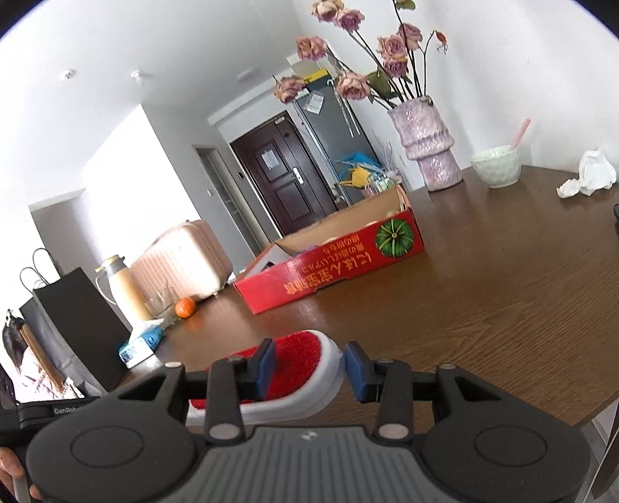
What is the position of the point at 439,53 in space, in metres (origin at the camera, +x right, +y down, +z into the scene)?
(0.370, -0.651, 0.574)

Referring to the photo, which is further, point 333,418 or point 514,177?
point 514,177

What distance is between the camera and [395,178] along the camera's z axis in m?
2.06

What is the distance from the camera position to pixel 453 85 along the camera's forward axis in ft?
2.07

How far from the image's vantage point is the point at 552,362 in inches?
5.61

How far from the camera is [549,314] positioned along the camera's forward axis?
0.18 meters

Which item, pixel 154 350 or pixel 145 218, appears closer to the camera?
pixel 154 350

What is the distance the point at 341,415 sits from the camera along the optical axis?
0.22 metres

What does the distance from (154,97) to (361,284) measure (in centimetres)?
351.0

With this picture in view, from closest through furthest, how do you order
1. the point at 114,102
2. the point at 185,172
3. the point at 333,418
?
the point at 333,418 < the point at 114,102 < the point at 185,172

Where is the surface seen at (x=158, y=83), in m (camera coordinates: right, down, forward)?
(-1.644, -2.109, 2.230)

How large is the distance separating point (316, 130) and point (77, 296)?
2975mm

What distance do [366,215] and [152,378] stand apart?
0.59 m

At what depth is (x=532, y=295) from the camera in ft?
0.68

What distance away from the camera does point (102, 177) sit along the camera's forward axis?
108.90 inches

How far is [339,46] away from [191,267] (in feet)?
6.16

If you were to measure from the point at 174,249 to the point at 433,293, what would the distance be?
727mm

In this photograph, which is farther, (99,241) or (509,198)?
(99,241)

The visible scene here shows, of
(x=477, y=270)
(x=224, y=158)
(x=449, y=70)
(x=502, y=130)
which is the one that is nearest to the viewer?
(x=477, y=270)

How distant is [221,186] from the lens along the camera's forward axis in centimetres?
390.6

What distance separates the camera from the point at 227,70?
284.5cm

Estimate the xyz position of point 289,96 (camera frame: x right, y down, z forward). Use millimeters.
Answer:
(-48, -408, 544)

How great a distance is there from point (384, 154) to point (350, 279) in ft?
7.64
